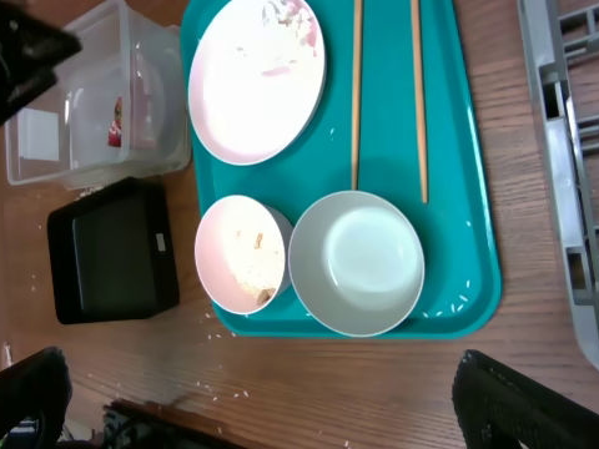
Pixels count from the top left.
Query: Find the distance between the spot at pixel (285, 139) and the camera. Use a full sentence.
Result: The camera is separated from the spot at pixel (285, 139) by 41.9 cm.
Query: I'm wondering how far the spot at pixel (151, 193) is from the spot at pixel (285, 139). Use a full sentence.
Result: The distance separating the spot at pixel (285, 139) and the spot at pixel (151, 193) is roughly 20.6 cm.
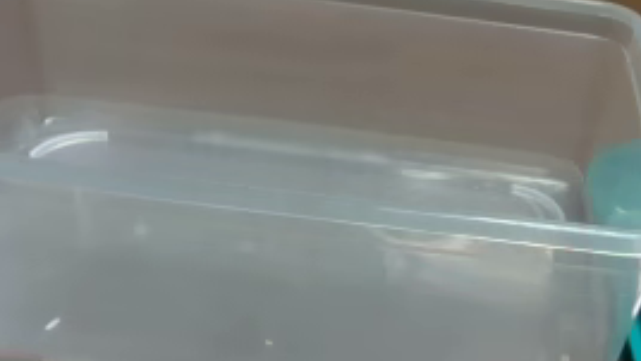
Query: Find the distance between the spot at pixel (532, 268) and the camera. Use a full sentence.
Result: The camera is separated from the spot at pixel (532, 268) by 22.4 cm.
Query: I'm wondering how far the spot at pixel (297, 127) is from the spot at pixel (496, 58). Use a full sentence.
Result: The distance separating the spot at pixel (496, 58) and the spot at pixel (297, 127) is roughly 11.4 cm.
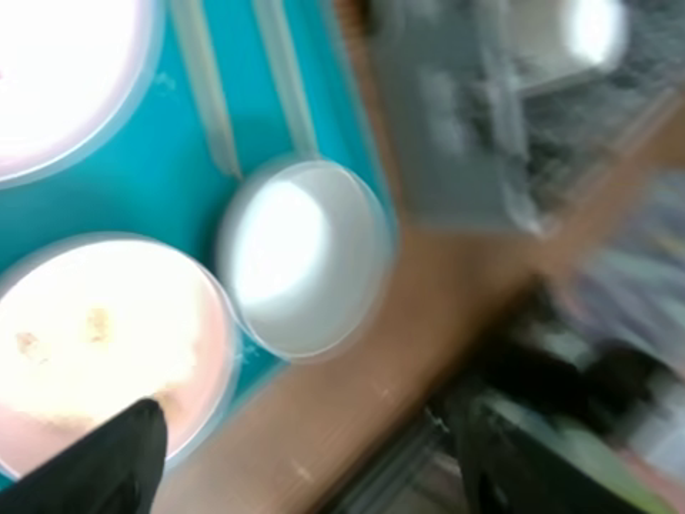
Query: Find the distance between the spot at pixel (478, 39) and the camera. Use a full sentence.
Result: The camera is separated from the spot at pixel (478, 39) by 29.3 cm.
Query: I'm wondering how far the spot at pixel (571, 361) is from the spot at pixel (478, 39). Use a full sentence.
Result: The distance separating the spot at pixel (478, 39) and the spot at pixel (571, 361) is roughly 28.8 cm.
